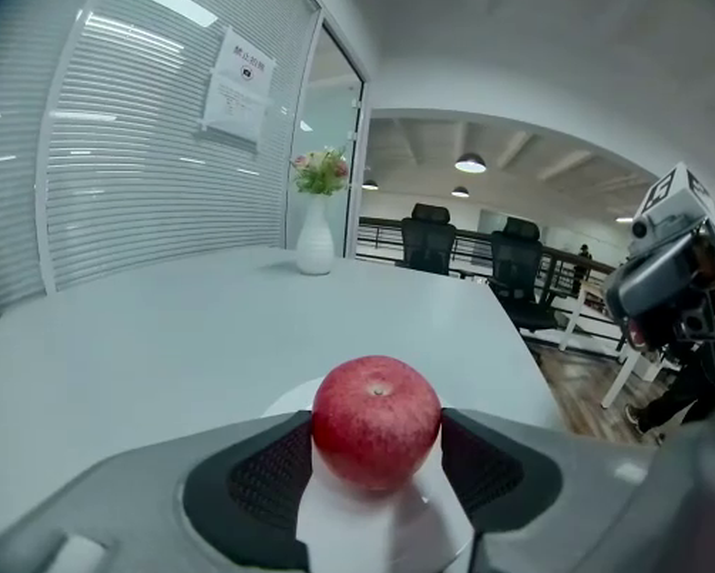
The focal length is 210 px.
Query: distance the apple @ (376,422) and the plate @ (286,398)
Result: roughly 114 millimetres
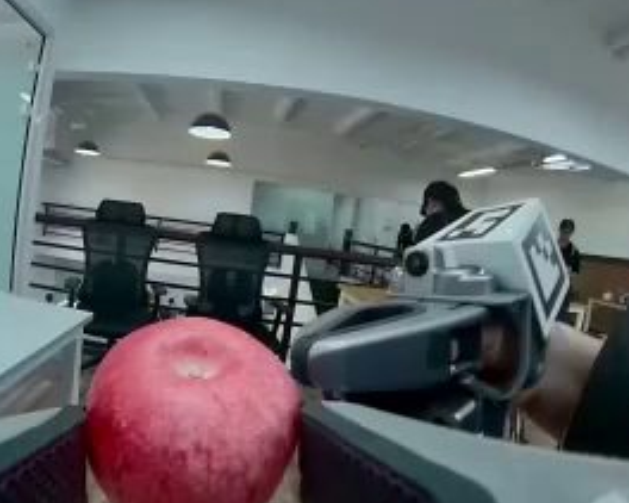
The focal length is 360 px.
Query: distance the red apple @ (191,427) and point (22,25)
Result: roughly 2950 millimetres
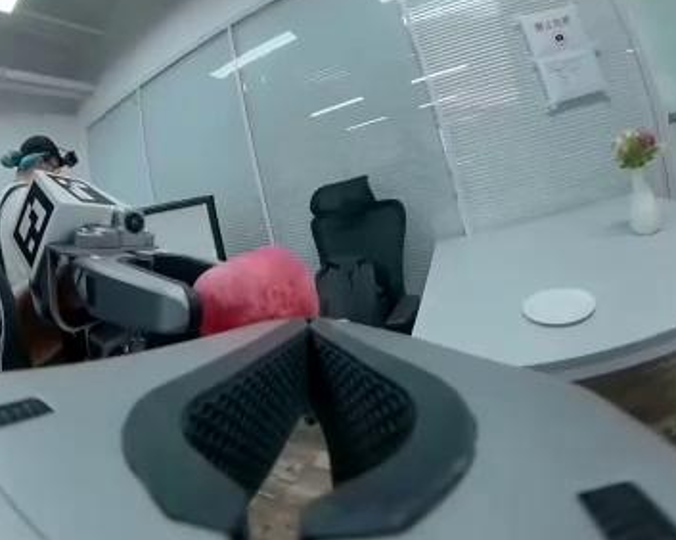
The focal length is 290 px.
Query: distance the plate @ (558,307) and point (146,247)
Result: roughly 761 millimetres
